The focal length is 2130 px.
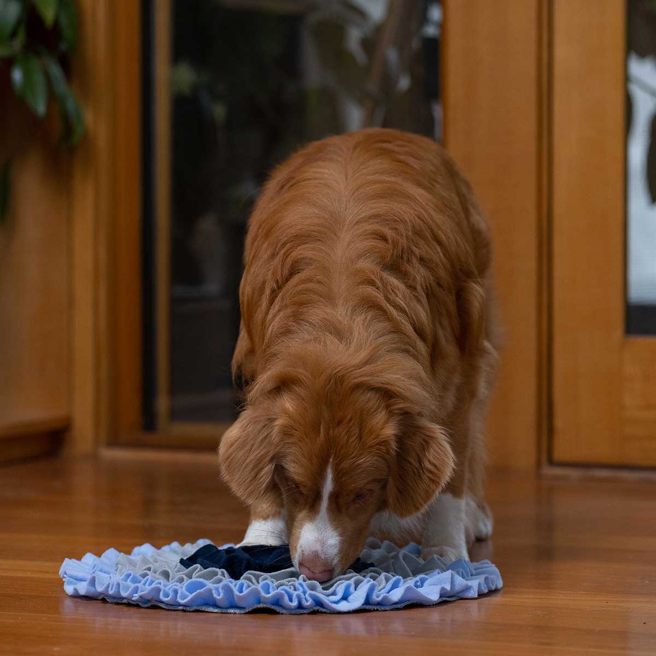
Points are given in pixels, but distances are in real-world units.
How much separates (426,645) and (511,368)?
3.51 meters

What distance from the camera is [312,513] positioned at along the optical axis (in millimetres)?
3518

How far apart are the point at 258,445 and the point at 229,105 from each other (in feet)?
15.3

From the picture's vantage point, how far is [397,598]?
11.6 feet

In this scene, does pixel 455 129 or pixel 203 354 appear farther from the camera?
pixel 203 354

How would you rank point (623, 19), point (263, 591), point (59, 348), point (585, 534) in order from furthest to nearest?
point (59, 348) → point (623, 19) → point (585, 534) → point (263, 591)

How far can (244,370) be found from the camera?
14.9 ft

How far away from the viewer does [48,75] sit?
725 centimetres

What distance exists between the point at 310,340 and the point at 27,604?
25.8 inches

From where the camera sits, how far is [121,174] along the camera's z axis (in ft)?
24.9

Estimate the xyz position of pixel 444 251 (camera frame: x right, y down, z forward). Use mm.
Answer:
(223, -147, 4077)

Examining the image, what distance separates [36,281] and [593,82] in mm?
2214

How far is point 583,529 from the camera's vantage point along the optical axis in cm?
498

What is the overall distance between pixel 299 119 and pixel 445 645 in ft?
16.2

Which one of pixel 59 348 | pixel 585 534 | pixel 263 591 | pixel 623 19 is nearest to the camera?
pixel 263 591

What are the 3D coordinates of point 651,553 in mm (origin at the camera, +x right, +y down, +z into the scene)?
(675, 470, 4435)

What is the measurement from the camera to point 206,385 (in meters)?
8.15

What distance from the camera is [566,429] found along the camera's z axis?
6.54 meters

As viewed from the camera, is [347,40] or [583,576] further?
[347,40]

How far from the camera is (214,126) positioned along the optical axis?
8108 millimetres

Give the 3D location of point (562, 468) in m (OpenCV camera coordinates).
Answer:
(0.72, 0.43, 6.55)

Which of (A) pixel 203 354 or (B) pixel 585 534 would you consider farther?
(A) pixel 203 354

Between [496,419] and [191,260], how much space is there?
1.96 m
